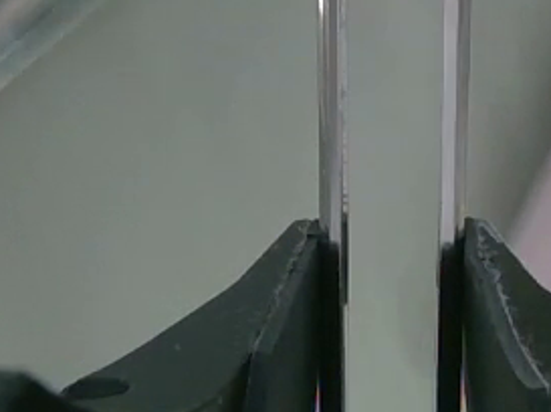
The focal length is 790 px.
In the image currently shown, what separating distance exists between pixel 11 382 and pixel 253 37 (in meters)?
0.268

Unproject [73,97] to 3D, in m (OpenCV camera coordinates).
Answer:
(-0.074, -0.040, 0.301)

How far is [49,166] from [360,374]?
0.499ft

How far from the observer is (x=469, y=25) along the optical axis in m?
0.294

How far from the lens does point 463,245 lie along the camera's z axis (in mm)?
129

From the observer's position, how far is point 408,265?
1.069 ft

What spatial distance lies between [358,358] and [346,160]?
0.087 m

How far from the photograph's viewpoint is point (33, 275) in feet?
1.062

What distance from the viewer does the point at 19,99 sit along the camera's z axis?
0.301m

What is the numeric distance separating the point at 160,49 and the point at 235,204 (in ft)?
0.217

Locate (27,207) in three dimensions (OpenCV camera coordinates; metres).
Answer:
(-0.093, 0.000, 0.314)

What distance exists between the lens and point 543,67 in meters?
0.300

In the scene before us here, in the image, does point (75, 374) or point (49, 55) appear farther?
point (75, 374)

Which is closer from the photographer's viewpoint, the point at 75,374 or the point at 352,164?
the point at 352,164

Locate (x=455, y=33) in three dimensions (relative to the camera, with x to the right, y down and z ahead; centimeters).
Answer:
(6.9, -6.7, 29.5)

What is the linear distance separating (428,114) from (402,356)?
106mm

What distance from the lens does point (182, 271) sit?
324mm

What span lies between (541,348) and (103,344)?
26.9cm

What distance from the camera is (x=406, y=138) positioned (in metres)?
0.308

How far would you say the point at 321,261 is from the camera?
0.132m
